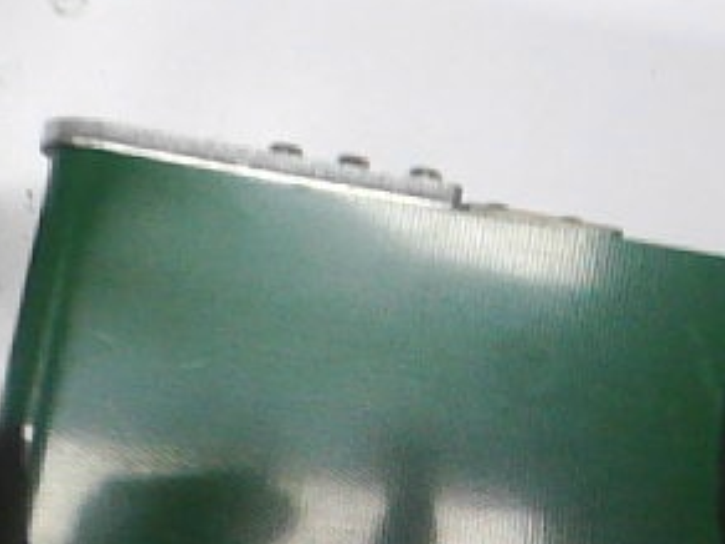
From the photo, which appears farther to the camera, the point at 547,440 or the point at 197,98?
the point at 197,98

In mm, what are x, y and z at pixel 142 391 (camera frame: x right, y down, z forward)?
(-40, 22, 224)

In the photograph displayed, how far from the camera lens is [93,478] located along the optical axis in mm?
221

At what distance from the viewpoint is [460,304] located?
0.233 m

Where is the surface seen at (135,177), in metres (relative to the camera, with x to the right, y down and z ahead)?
(-0.043, -0.018, 0.229)

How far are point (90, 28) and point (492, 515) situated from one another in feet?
0.526

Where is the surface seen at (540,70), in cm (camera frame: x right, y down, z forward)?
(4.6, -5.2, 31.6)

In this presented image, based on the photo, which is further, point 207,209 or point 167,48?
point 167,48

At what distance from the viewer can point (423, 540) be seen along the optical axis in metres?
0.225

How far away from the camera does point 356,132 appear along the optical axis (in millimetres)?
308

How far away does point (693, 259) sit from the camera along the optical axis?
238 millimetres

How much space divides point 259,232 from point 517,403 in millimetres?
58

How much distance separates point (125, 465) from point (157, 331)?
2.5 centimetres

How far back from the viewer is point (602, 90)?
12.49 inches

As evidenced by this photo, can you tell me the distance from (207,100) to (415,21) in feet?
0.191

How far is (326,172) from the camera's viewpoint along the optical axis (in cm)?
23.2

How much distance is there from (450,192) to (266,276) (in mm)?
39

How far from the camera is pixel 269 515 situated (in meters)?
0.223

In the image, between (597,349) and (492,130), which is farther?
(492,130)

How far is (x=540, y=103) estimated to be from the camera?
31.5cm

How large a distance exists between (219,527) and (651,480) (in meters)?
0.080
